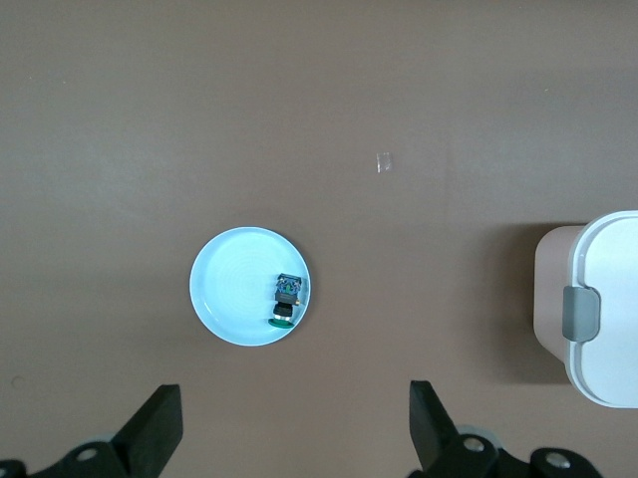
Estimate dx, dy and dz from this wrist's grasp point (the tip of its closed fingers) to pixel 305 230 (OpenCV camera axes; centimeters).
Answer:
(-1.5, -8.2, 42.7)

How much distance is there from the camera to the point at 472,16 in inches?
22.12

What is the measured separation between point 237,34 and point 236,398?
0.562 metres

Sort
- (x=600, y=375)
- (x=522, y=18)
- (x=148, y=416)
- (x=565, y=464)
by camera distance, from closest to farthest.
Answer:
(x=565, y=464), (x=148, y=416), (x=600, y=375), (x=522, y=18)

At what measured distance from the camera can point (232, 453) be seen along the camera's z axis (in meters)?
0.623

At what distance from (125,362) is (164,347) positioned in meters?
0.071

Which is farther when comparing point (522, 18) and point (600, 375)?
point (522, 18)

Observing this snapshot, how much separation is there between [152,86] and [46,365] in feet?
1.562

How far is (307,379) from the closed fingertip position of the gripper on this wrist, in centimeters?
47.3

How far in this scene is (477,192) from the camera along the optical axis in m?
0.582

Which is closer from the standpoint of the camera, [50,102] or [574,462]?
[574,462]

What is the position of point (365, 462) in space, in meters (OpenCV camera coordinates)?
(0.070, 0.355, 0.620)

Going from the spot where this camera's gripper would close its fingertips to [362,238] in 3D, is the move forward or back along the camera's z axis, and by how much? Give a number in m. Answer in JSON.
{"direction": "forward", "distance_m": 0.427}

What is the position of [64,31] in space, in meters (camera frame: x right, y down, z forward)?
(-0.387, -0.318, 0.574)

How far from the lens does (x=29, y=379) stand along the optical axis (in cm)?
62.0

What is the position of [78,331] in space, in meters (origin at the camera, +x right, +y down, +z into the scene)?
(-0.390, 0.140, 0.611)

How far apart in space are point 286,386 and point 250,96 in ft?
1.487

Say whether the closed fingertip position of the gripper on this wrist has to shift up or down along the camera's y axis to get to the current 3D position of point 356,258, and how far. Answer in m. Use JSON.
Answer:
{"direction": "up", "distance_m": 0.039}

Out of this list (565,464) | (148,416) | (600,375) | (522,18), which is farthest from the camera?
(522,18)

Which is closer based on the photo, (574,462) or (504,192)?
(574,462)

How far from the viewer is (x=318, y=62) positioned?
571mm

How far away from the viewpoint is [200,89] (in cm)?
57.7

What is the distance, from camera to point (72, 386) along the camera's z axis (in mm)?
619

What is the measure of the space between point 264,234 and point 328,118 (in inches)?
7.85

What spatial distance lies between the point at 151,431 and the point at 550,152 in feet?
2.078

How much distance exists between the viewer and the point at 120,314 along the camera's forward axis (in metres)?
0.608

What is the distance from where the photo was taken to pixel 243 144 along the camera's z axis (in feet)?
1.911
